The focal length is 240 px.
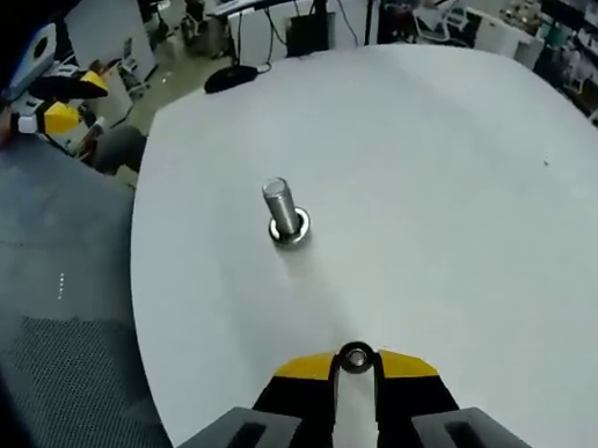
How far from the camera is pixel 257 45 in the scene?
162.3 cm

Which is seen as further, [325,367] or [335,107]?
[335,107]

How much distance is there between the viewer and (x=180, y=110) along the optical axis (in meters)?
0.42

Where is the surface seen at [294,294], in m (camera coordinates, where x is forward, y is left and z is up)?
(0.194, 0.004, -0.057)

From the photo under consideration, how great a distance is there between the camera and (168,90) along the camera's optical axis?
8.285 feet

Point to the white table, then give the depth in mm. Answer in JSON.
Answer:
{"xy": [478, 176], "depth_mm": 228}

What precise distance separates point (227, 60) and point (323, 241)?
345.3cm

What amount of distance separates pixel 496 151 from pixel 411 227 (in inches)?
7.94

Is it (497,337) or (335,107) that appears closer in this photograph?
(497,337)

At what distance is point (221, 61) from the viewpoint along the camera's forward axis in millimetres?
2687

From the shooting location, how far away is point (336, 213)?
22.8cm

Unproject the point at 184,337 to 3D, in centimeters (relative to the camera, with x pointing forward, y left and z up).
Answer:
(18.9, 10.9, -9.8)

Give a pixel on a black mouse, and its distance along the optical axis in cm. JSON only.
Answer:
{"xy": [232, 78], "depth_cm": 41.1}

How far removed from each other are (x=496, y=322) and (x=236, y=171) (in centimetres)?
31.2

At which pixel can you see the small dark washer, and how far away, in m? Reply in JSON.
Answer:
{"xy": [356, 358], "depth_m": 0.105}

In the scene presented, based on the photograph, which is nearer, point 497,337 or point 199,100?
point 497,337

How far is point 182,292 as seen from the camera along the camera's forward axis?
0.21 metres

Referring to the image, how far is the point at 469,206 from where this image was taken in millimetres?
209

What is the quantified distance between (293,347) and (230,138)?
0.910 ft

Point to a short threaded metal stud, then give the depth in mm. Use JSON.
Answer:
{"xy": [283, 213], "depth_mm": 182}

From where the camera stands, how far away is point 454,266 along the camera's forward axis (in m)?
0.18
